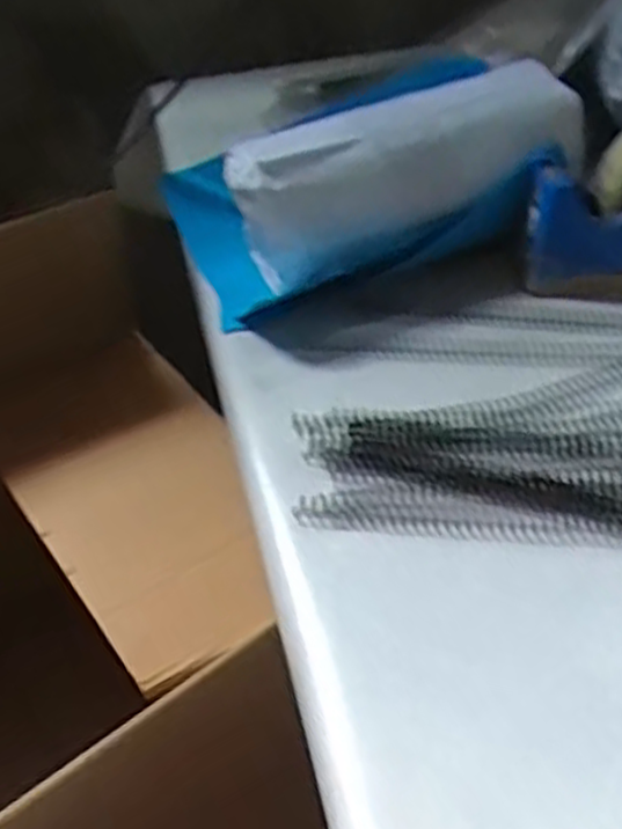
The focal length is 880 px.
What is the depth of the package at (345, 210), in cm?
61.8
